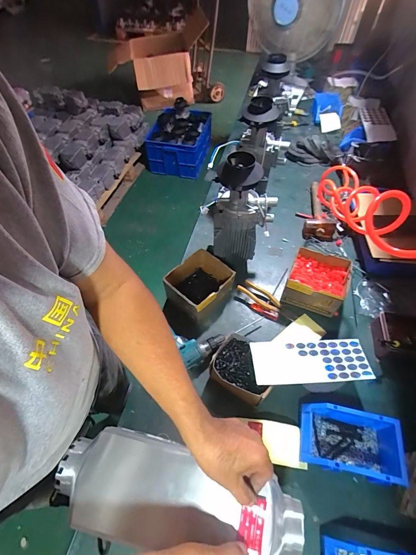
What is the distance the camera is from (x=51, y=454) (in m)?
0.33

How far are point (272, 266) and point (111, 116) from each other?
2175 millimetres

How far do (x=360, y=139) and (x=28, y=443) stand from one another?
58.10 inches

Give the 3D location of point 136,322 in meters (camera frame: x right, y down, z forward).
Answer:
(-0.094, 0.060, 0.367)

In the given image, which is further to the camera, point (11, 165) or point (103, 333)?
point (103, 333)

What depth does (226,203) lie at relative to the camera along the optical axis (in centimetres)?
75.5

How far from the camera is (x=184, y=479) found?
409mm

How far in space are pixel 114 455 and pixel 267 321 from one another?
1.642 ft

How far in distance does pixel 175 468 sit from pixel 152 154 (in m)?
2.25

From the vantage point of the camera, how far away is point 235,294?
0.83 m

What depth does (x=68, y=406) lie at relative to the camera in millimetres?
319

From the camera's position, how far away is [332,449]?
605 mm

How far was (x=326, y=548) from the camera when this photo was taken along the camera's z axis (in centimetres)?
49.0

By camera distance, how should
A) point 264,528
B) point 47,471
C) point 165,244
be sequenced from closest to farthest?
point 47,471 < point 264,528 < point 165,244

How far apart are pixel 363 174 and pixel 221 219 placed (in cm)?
71.9

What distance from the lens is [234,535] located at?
0.37 meters

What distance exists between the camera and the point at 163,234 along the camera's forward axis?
2.09 m

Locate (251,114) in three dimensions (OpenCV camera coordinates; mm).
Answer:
(130, -490, 861)

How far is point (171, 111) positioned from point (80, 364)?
268.7cm

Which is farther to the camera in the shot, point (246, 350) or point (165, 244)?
point (165, 244)

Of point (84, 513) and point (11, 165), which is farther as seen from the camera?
point (84, 513)

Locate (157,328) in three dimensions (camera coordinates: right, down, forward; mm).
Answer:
(-69, 69, 377)

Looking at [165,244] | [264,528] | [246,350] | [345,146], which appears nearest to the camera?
[264,528]
